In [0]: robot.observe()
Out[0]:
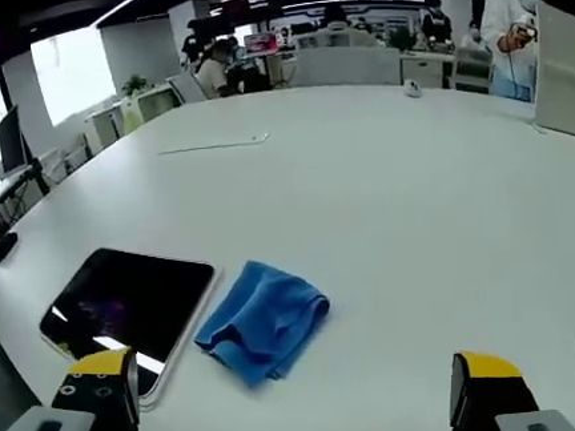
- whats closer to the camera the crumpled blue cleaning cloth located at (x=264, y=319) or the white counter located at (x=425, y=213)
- the crumpled blue cleaning cloth
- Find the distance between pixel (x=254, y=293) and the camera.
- roughly 22.3cm
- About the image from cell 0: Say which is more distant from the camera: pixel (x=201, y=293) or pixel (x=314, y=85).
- pixel (x=314, y=85)
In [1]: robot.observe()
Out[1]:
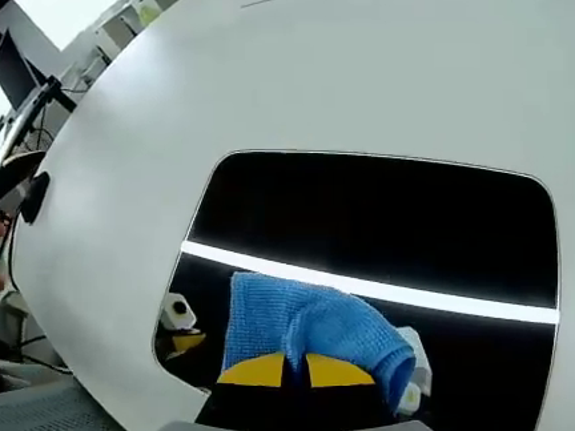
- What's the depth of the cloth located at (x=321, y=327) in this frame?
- roughly 10.8cm
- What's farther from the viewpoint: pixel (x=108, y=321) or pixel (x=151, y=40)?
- pixel (x=151, y=40)
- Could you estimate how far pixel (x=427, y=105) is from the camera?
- roughly 17.4cm
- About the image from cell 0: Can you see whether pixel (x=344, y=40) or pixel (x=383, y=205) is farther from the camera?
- pixel (x=344, y=40)
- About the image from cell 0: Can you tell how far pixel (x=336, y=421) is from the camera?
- roughly 14.5cm
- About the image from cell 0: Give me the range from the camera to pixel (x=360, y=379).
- roughly 16.7cm
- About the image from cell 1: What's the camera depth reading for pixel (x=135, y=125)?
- roughly 30.9cm
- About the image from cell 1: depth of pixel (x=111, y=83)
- roughly 48.4cm
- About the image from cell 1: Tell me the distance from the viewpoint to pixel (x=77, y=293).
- roughly 21.4cm
